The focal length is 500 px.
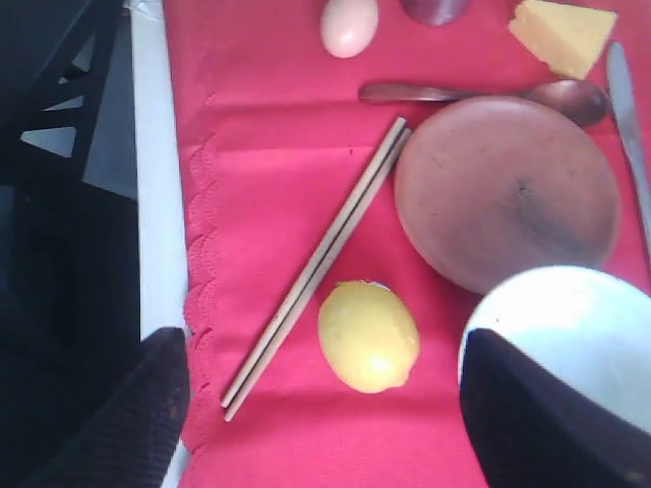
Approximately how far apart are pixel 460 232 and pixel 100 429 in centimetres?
29.9

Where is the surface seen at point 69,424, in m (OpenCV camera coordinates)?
(-0.038, 0.030, 0.076)

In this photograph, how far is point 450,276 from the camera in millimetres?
331

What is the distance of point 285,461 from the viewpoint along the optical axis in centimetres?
30.4

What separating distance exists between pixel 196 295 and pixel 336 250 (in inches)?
3.88

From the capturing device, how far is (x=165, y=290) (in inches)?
13.38

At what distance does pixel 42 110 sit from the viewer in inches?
18.58

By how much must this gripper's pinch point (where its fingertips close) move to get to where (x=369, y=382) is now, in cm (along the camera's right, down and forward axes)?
(2.4, 5.5, 16.1)

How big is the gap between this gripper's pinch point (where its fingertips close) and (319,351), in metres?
0.212

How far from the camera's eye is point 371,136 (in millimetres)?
376

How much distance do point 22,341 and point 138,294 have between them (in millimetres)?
85

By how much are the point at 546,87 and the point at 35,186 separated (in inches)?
17.72

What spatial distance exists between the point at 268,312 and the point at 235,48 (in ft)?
0.704

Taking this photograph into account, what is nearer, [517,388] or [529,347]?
[517,388]

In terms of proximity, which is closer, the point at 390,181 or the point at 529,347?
the point at 529,347

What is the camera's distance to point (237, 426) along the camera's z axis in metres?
0.310

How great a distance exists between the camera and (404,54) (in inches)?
15.78

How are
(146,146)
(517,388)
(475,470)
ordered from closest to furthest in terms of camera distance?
1. (517,388)
2. (475,470)
3. (146,146)

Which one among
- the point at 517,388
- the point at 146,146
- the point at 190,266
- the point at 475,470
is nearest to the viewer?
the point at 517,388

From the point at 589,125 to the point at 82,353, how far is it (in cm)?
39.2

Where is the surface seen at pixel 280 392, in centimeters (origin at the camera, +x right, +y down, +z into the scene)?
(-2.7, 10.7, 31.7)

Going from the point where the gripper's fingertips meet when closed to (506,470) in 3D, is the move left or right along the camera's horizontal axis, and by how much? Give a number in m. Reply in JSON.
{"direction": "right", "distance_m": 0.033}

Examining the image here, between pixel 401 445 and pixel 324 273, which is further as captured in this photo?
pixel 324 273

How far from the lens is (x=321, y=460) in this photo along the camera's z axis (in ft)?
0.998

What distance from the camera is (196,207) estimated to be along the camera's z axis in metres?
0.359

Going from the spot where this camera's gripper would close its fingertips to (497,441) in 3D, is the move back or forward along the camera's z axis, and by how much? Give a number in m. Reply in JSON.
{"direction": "back", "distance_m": 0.020}

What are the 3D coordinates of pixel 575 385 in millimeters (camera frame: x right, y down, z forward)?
(154, 99, 310)
